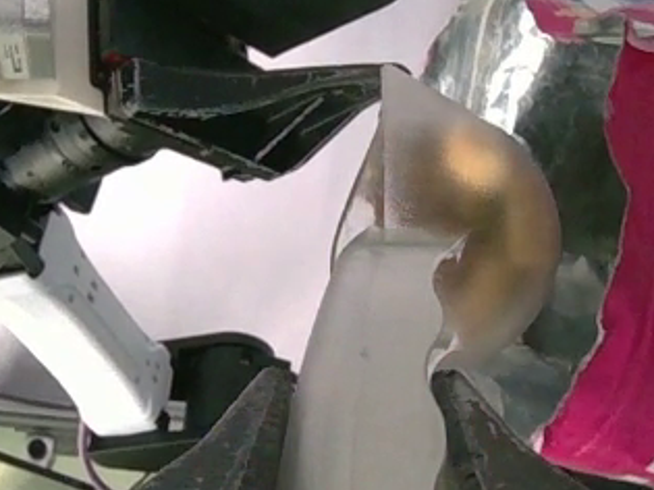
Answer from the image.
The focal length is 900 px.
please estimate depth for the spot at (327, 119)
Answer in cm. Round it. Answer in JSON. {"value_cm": 42}
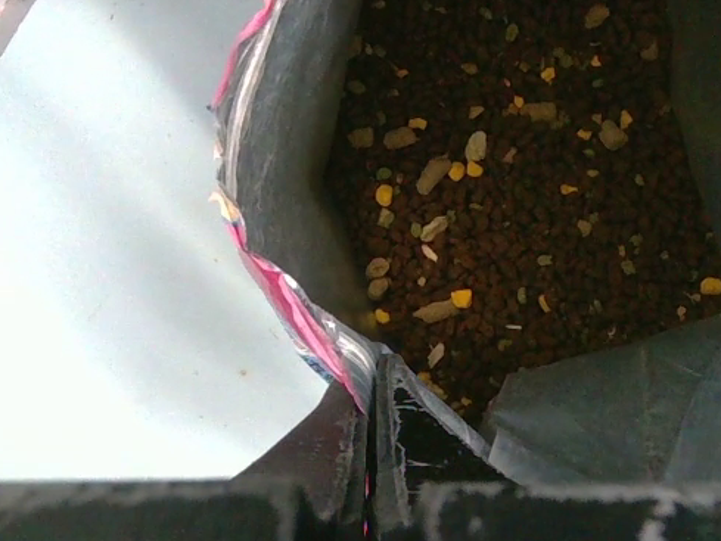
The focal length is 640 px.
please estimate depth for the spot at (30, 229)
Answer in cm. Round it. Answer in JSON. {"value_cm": 49}
